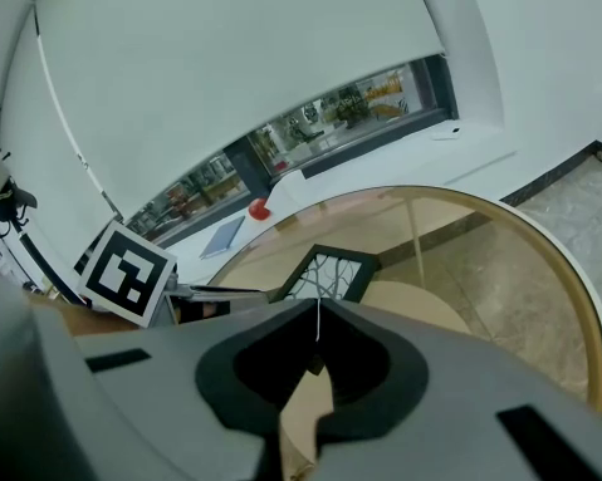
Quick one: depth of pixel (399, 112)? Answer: Looks like 981 mm.
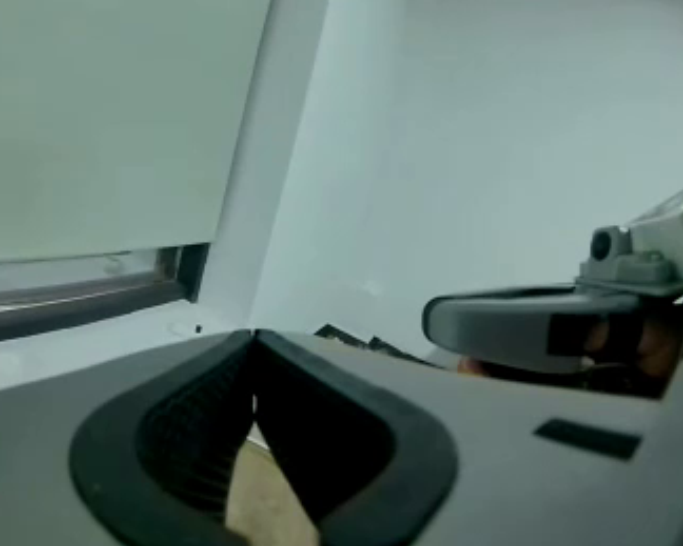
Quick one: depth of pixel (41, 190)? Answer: Looks like 436 mm.
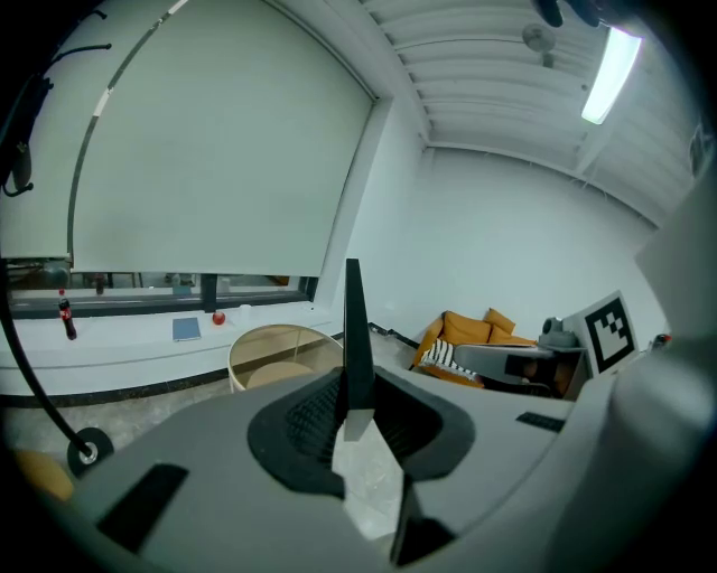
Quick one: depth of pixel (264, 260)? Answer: Looks like 1044 mm.
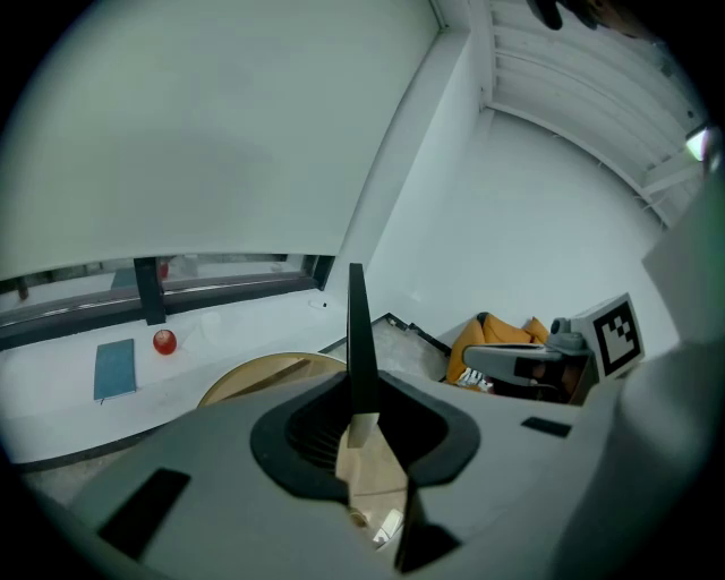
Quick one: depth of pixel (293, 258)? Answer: Looks like 1222 mm.
